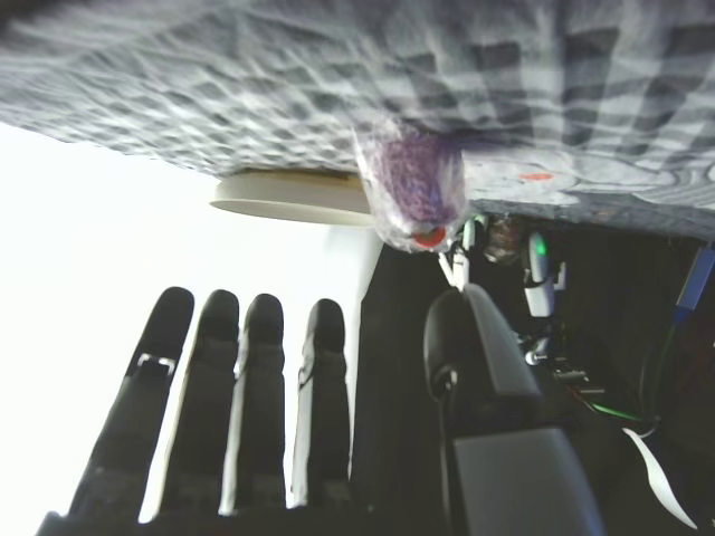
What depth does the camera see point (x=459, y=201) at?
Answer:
13.6 cm
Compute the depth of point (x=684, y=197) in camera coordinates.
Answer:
15.4 cm
